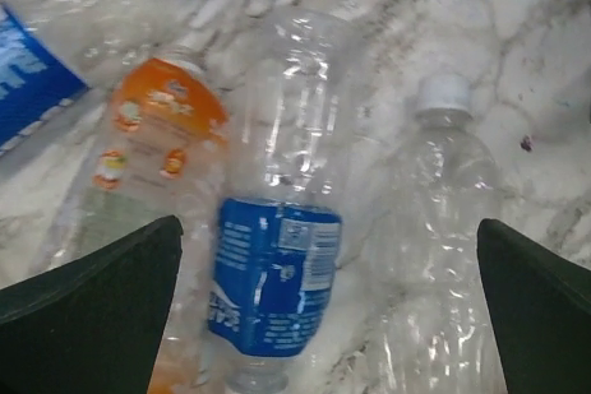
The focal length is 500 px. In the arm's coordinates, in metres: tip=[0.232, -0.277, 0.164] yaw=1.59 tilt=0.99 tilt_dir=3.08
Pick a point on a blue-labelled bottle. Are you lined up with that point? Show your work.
Blue-labelled bottle: at (280, 221)
Where the gripper would land if lowered straight down: (316, 227)
Gap right in the image ≈ -0.017 m
Gap up in the image ≈ 0.003 m
Image right, in the arm's axes = (cos(yaw), sin(yaw)) = (cos(1.59), sin(1.59)) = (-0.019, 1.000)
Image up, in the arm's axes = (-sin(yaw), cos(yaw)) = (-1.000, -0.019)
Move = gap right × image right + gap up × image up = -0.017 × (-0.019, 1.000) + 0.003 × (-1.000, -0.019) = (-0.003, -0.017) m
New position = tip + move = (0.232, -0.277) + (-0.003, -0.017) = (0.229, -0.294) m
Length of the move = √((-0.003)² + (-0.017)²) = 0.017 m
Lined up (within 0.02 m)? 0.017 < 0.02, so yes
